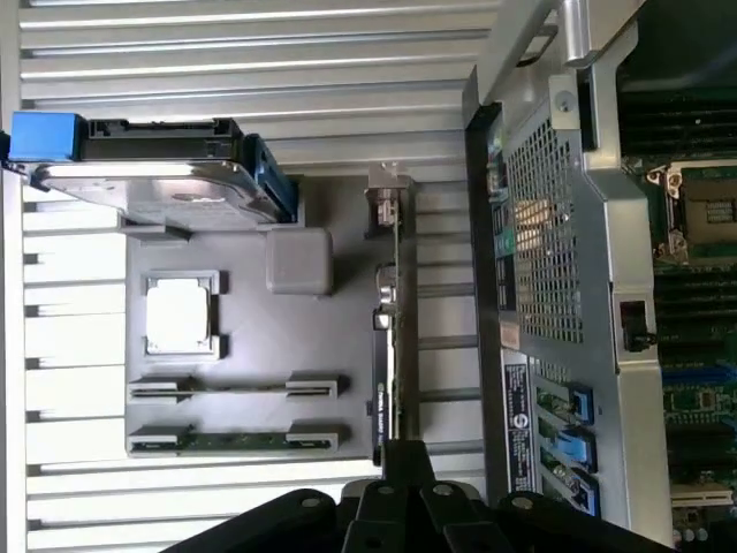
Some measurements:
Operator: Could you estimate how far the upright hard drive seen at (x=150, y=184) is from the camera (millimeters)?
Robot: 208 millimeters
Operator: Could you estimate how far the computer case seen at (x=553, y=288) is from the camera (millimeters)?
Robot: 232 millimeters
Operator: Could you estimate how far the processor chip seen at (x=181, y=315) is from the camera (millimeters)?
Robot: 322 millimeters
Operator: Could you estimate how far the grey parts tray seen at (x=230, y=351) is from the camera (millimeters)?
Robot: 334 millimeters
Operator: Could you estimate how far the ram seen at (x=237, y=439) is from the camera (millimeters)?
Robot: 322 millimeters
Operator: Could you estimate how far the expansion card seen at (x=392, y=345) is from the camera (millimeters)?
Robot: 261 millimeters
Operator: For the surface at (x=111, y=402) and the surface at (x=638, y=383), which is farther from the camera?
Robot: the surface at (x=111, y=402)
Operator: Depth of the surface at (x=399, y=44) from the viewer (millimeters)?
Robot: 355 millimeters
